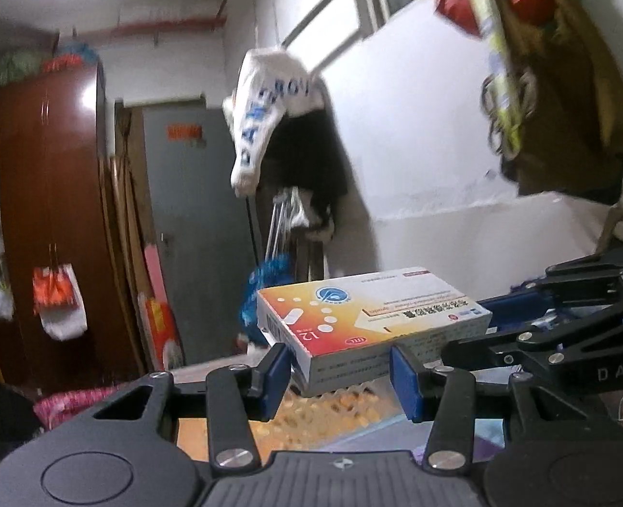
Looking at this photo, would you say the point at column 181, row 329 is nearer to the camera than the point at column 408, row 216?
nope
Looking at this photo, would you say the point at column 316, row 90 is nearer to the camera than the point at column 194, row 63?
yep
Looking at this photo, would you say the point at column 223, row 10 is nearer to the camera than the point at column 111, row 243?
nope
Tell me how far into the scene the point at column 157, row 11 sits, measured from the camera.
approx. 2.4 metres
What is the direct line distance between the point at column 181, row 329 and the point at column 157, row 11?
approx. 2.7 metres
